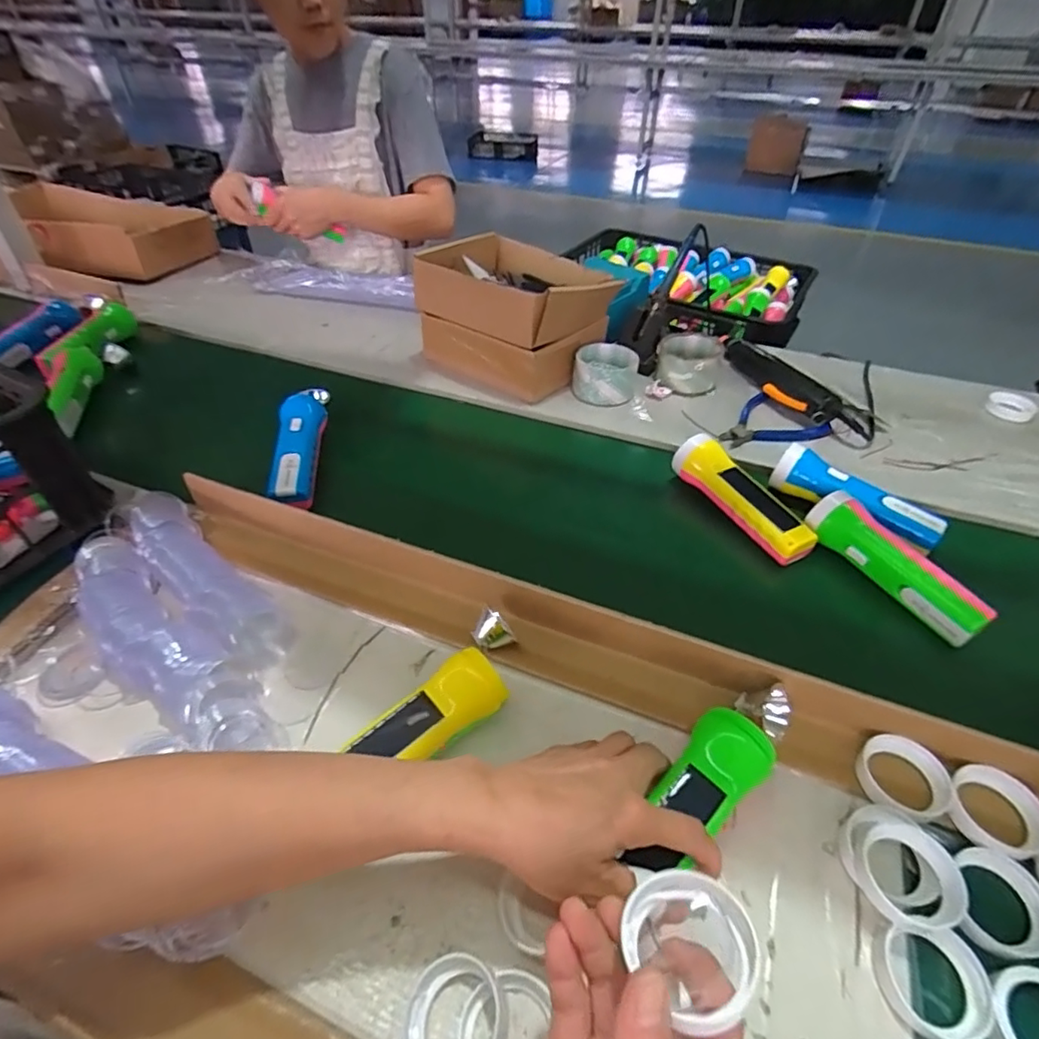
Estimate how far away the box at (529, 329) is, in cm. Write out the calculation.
Edges: (412, 269), (604, 339)
Actual size ≈ 28.7 cm
Size in the image = sqrt((604 - 412)^2 + (339 - 269)^2) = 204 px
Focal length ≈ 570 px
Depth = focal length * actual size / size in the image = 570 * 28.7 / 204 = 80.2 cm
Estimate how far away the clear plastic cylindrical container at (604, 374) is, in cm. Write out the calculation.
Edges: (572, 374), (637, 374)
Actual size ≈ 8.8 cm
Size in the image = 637 - 572 = 65 px
Depth = focal length * actual size / size in the image = 570 * 8.8 / 65 = 77.2 cm
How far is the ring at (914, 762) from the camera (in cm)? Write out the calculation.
Edges: (856, 756), (951, 799)
Actual size ≈ 6.9 cm
Size in the image = sqrt((951 - 856)^2 + (799 - 756)^2) = 104 px
Depth = focal length * actual size / size in the image = 570 * 6.9 / 104 = 37.8 cm
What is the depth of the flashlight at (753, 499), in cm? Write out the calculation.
Edges: (682, 444), (802, 558)
Actual size ≈ 17.0 cm
Size in the image = sqrt((802 - 682)^2 + (558 - 444)^2) = 166 px
Depth = focal length * actual size / size in the image = 570 * 17.0 / 166 = 58.4 cm
